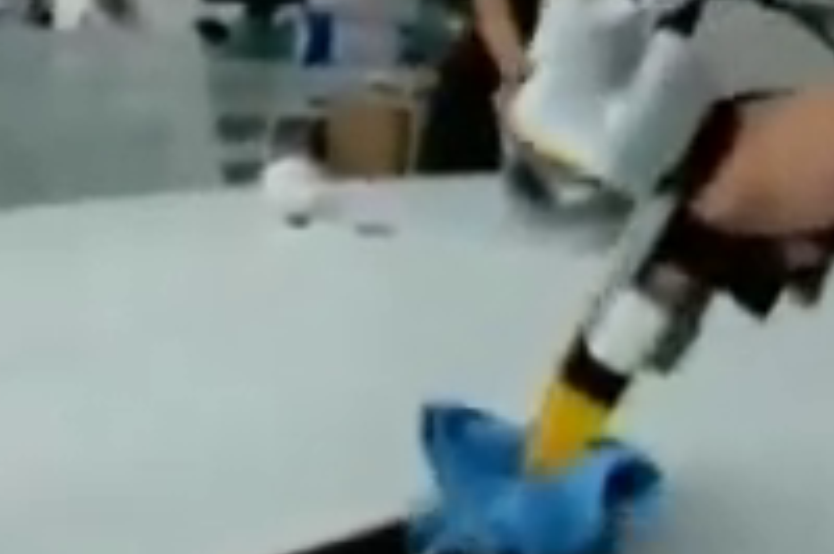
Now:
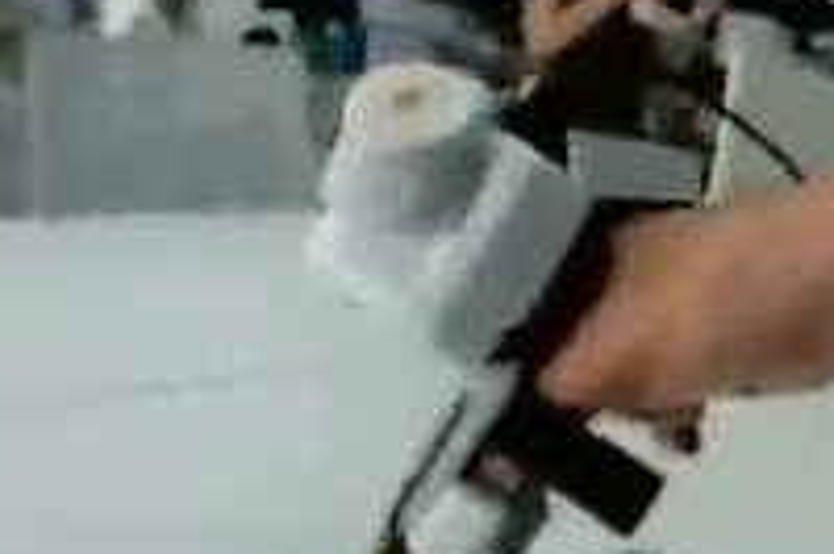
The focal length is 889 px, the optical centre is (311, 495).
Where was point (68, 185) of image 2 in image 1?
out of view
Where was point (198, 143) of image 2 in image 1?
[88, 130]
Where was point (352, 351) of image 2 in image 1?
[190, 320]
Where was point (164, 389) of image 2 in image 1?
out of view
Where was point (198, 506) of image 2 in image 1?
out of view
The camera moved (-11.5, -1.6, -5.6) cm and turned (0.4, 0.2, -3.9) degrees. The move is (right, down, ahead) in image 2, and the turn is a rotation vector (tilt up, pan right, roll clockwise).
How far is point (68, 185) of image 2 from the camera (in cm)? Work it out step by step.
Same point in image 1: out of view, so can't triangulate
Depth ≈ 111.4 cm
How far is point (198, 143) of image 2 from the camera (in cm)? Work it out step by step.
Same point in image 1: (88, 130)
Lens distortion: too large to triangulate
Depth ≈ 118.4 cm
